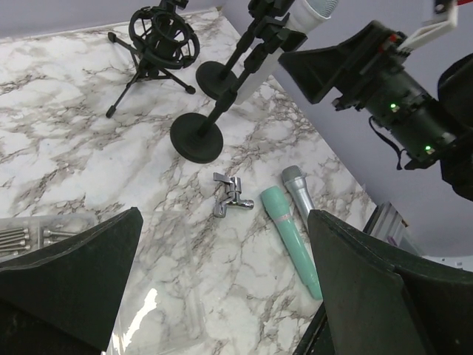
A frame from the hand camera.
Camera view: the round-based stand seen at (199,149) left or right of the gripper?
Left.
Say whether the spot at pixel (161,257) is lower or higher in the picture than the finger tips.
Lower.
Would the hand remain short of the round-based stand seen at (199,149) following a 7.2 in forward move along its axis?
Yes.
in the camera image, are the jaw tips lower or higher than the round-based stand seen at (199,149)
Lower.
